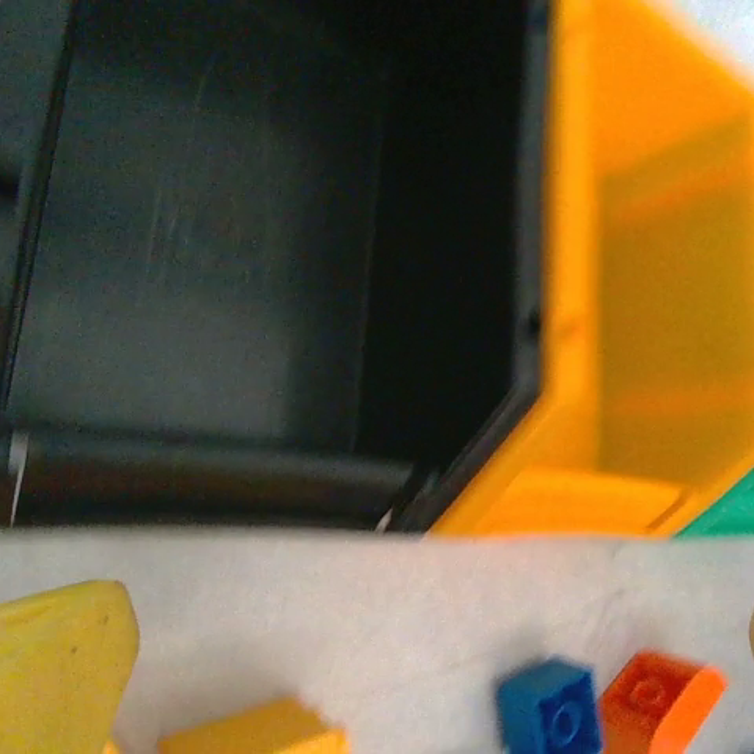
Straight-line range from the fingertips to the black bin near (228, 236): fourteen centimetres.
